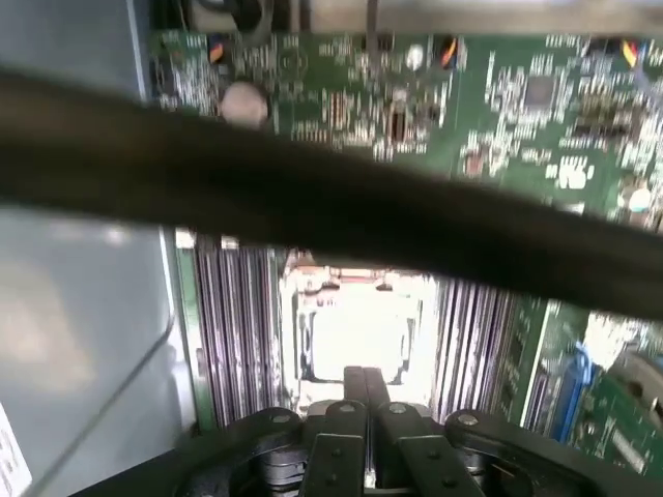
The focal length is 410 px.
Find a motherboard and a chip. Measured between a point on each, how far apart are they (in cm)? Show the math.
Motherboard: at (549, 119), depth ≈ 17.0 cm
Chip: at (540, 92), depth ≈ 16.7 cm
Difference across the image ≈ 1.1 cm
Depth difference = 17.0 − 16.7 = 0.3 cm
Straight-line distance = √(difference across the image² + depth difference²) = √(1.1² + 0.3²) = 1.1 cm
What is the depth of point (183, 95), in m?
0.17
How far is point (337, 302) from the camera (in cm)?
19.8
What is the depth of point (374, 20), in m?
0.17
